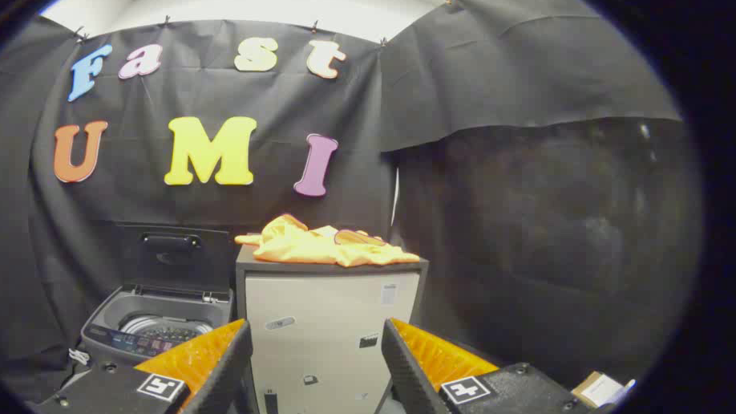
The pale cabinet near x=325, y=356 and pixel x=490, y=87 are 91.9 centimeters apart.
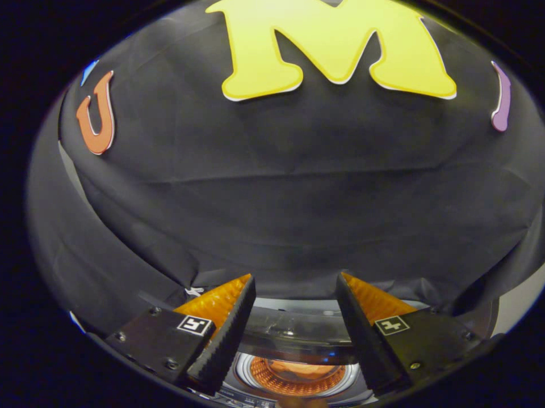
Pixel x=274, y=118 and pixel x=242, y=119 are 5.4 centimeters apart.
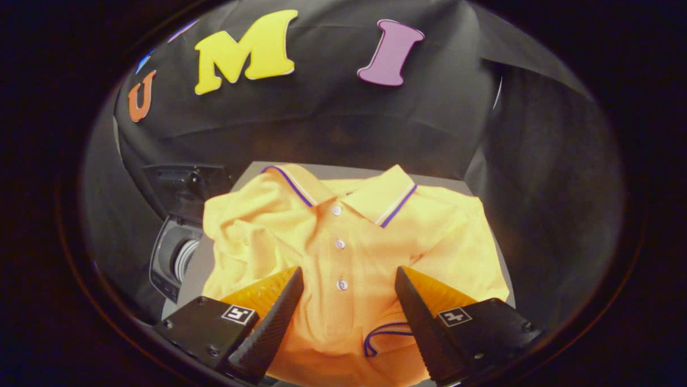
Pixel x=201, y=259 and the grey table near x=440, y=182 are 37.3 centimeters apart.
